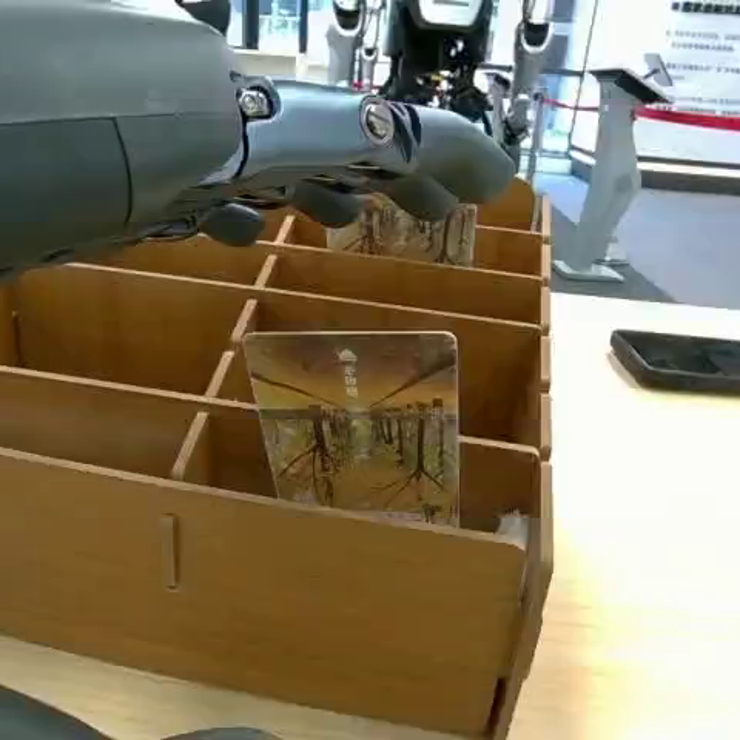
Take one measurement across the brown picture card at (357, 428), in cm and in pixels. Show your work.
Real span ≈ 5.1 cm
Edge pixels: (261, 428), (458, 428)
Span in the image = 458 - 261 = 197 px
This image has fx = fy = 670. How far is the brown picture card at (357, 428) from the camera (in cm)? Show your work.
Depth = focal length × real span / span in the image = 670 × 5.1 / 197 = 17.3 cm
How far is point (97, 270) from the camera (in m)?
0.23
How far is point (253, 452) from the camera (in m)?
0.19
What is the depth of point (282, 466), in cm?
18.5
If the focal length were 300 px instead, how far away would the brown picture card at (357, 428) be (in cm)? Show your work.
Depth = focal length × real span / span in the image = 300 × 5.1 / 197 = 7.8 cm
